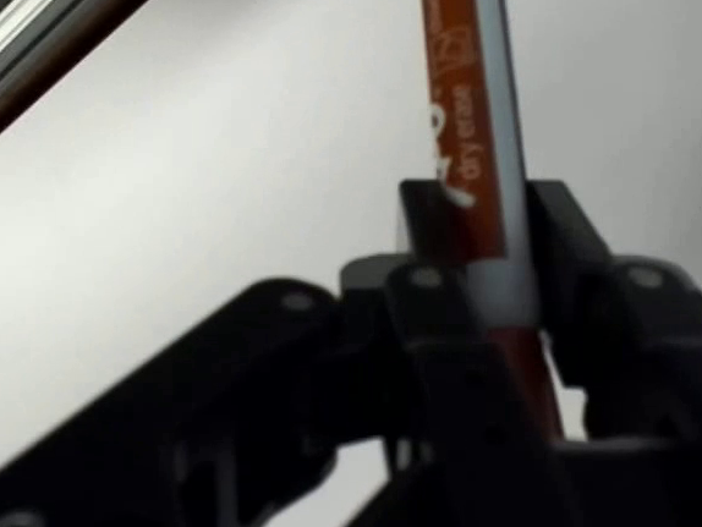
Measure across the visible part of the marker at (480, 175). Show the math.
True size ≈ 1.5 cm
Edges: (438, 180), (523, 170)
Size in the image = √((523 − 438)² + (180 − 170)²) = 86 px
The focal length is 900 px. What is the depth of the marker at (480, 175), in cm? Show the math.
Distance = focal length × true size / size in the image = 900 × 1.5 / 86 = 15.7 cm
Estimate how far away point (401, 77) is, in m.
0.400
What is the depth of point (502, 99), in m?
0.164
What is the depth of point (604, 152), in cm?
38.4
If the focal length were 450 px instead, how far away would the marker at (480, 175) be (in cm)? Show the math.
Distance = focal length × true size / size in the image = 450 × 1.5 / 86 = 7.8 cm
